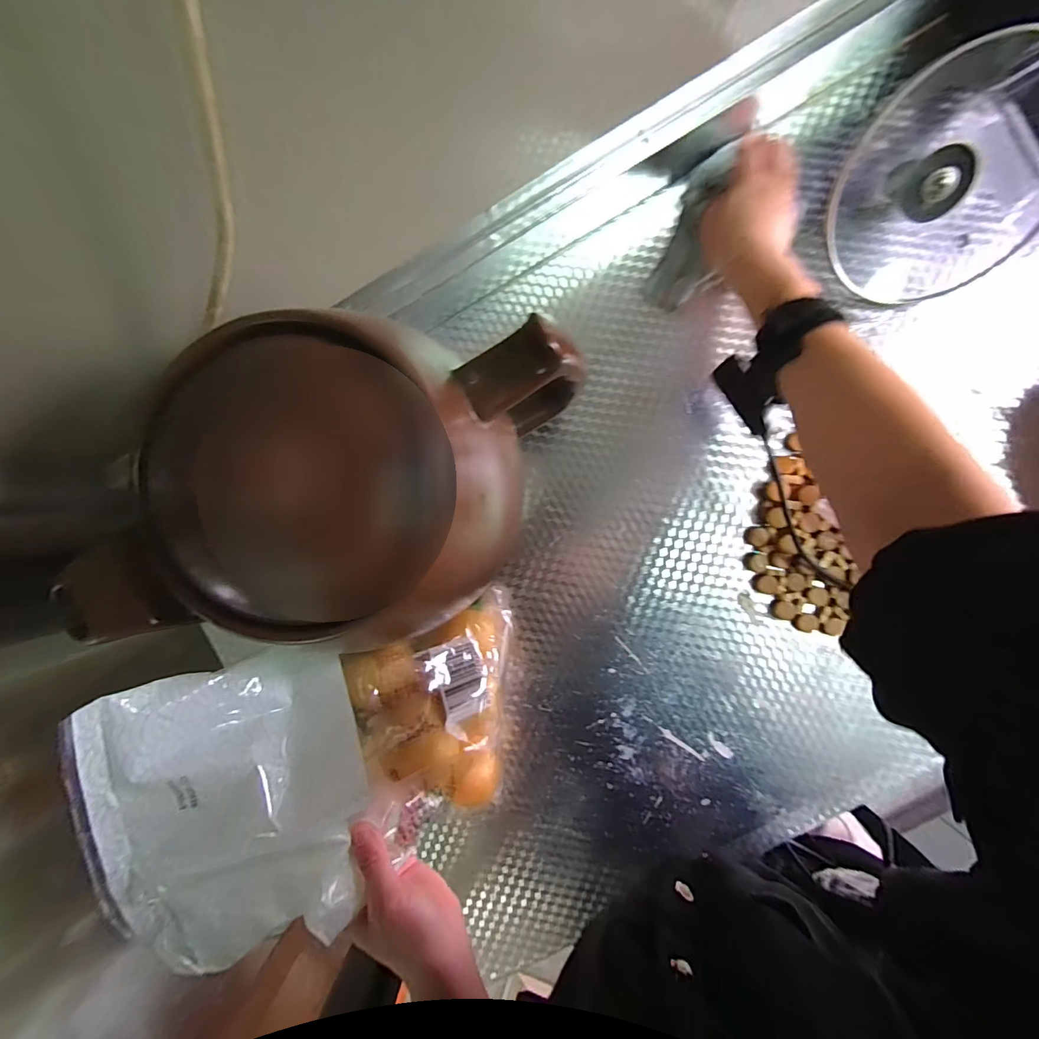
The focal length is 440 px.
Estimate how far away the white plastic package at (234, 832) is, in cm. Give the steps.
Endpoints: (81, 850), (369, 779)
Actual size ≈ 18.1 cm
Size in the image = √((369 − 81)² + (850 − 779)²) = 297 px
Depth = focal length × actual size ÷ size in the image = 440 × 18.1 ÷ 297 = 26.8 cm
